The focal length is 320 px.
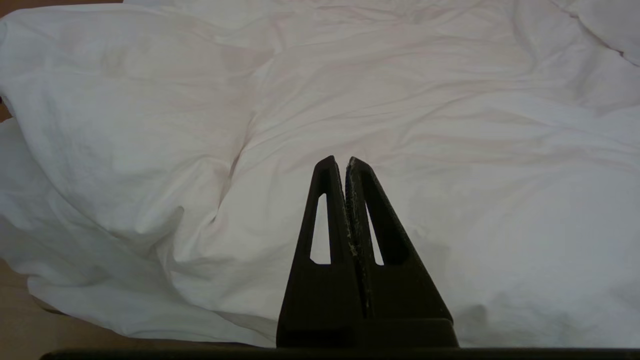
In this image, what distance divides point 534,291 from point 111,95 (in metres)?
0.532

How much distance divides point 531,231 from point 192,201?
1.206 feet

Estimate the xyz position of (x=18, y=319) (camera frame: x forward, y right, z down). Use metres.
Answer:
(0.864, -0.811, 0.370)

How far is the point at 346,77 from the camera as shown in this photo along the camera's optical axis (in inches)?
23.19

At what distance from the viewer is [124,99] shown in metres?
0.401

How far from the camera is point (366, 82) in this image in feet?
1.907

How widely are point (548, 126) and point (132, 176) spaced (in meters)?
0.557

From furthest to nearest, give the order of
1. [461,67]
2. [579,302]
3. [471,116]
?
1. [461,67]
2. [471,116]
3. [579,302]

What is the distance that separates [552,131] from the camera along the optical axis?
0.455 metres

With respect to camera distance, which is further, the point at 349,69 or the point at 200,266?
the point at 349,69

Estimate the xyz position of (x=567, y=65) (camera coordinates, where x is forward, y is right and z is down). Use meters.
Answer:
(0.706, 0.546, -0.258)

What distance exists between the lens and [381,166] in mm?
411

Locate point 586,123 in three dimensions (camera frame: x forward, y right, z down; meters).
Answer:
(0.473, 0.394, -0.087)

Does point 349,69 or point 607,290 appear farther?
point 349,69

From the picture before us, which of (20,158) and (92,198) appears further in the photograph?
(20,158)

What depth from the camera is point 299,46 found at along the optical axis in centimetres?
68.0

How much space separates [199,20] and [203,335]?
1.914 feet

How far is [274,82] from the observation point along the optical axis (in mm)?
556

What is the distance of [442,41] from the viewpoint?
0.751 meters

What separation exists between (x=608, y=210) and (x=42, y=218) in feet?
2.491

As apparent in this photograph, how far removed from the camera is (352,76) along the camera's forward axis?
59.4cm

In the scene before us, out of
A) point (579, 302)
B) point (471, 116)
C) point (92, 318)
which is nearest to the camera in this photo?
point (579, 302)

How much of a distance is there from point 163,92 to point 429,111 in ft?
1.285
